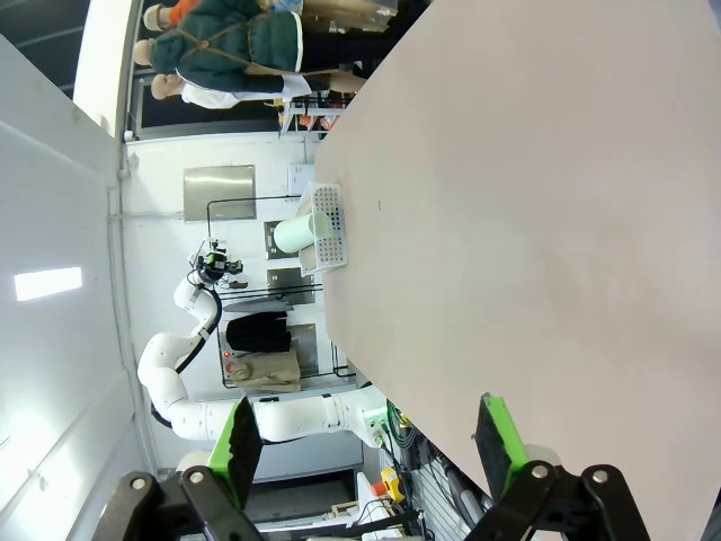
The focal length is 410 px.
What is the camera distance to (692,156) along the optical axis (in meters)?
0.17

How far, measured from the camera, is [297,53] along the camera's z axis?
175.5cm

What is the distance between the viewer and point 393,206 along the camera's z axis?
25.31 inches

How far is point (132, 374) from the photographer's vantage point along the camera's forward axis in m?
3.54

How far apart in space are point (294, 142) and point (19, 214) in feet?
9.66

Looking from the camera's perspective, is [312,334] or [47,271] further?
[312,334]

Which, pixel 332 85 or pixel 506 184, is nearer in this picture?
pixel 506 184

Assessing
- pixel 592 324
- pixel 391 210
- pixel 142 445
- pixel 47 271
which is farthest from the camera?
pixel 142 445

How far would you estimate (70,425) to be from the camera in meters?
2.14

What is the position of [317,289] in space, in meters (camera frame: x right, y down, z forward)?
(-0.481, 0.036, 4.286)

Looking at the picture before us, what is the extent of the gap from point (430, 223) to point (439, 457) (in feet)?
1.90

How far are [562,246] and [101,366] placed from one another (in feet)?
11.78

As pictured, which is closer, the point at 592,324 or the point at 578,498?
the point at 578,498

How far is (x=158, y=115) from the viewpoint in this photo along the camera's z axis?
149.09 inches

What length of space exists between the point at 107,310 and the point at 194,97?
2204 millimetres

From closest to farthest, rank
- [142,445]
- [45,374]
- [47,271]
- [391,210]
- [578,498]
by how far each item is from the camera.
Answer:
[578,498], [391,210], [45,374], [47,271], [142,445]

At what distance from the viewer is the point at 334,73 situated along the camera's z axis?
88.06 inches

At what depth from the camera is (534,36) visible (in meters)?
0.28

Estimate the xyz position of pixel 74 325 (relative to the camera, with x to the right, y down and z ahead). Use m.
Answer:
(-2.143, 0.293, 2.507)

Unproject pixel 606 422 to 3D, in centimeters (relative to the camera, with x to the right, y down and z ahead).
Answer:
(18.2, 10.2, 25.7)

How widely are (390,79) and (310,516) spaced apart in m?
5.39

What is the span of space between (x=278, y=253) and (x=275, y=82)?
227.2cm

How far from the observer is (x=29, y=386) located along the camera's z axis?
1.74m
